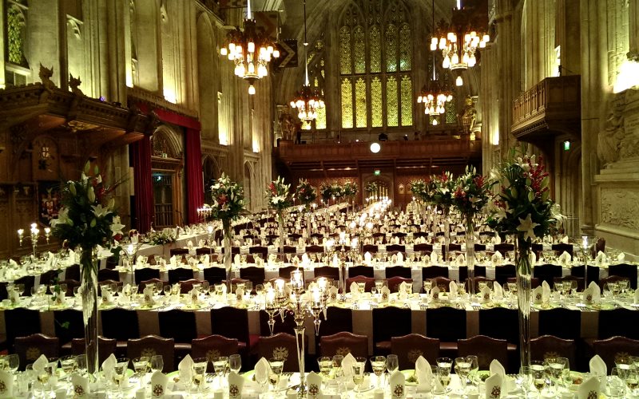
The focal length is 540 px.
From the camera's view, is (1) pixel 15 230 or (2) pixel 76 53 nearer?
(1) pixel 15 230

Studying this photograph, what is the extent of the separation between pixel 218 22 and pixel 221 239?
15.3 meters

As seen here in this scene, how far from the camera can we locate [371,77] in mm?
38969

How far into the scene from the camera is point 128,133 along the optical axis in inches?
599

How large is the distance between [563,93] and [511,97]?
9.36 m

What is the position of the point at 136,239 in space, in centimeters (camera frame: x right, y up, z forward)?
(-424, -92, 1246)

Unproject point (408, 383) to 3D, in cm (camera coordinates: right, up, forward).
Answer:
(66, -136, 395)

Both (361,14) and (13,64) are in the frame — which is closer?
(13,64)

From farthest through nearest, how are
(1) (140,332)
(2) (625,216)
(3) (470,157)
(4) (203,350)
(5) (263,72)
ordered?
(3) (470,157)
(5) (263,72)
(2) (625,216)
(1) (140,332)
(4) (203,350)

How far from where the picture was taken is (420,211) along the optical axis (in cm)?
2425

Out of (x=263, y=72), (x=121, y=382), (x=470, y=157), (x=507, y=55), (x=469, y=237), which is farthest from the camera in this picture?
(x=470, y=157)

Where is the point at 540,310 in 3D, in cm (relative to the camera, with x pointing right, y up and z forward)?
(249, -126, 604)

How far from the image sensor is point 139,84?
1958 cm

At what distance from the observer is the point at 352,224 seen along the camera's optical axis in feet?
36.7

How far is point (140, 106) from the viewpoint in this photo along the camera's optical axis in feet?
58.1

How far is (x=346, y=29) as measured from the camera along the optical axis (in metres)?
38.8

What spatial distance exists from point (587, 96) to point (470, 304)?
8937 millimetres

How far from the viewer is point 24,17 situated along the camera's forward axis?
542 inches

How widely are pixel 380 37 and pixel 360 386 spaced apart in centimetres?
3758

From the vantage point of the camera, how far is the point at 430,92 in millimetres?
26125

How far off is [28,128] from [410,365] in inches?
424

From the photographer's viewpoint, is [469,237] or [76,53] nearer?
[469,237]

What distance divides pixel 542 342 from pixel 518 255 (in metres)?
0.98
